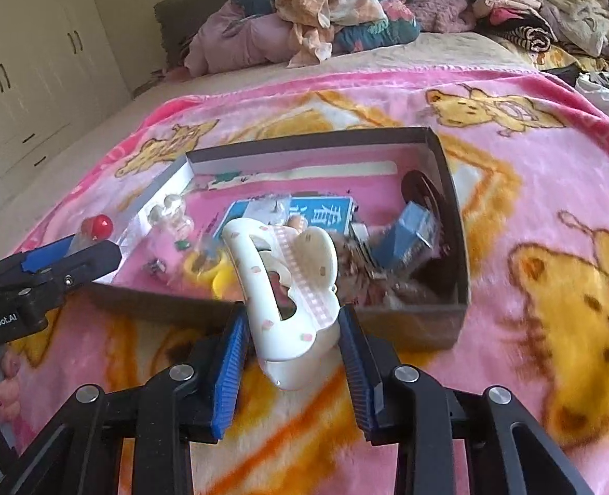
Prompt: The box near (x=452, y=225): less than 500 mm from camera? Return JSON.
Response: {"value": true}

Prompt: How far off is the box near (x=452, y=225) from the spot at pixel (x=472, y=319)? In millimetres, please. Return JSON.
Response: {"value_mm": 60}

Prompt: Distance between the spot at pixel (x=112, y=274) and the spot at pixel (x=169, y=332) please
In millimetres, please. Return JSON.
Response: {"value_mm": 115}

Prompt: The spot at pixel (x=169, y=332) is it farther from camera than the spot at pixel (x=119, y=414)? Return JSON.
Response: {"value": true}

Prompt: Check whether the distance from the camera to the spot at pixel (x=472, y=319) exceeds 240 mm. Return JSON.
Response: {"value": false}

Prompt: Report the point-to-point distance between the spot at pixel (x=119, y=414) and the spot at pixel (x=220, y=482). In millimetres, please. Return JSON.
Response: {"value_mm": 114}

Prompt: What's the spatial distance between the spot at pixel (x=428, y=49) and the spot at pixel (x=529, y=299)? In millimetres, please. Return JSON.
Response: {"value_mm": 1007}

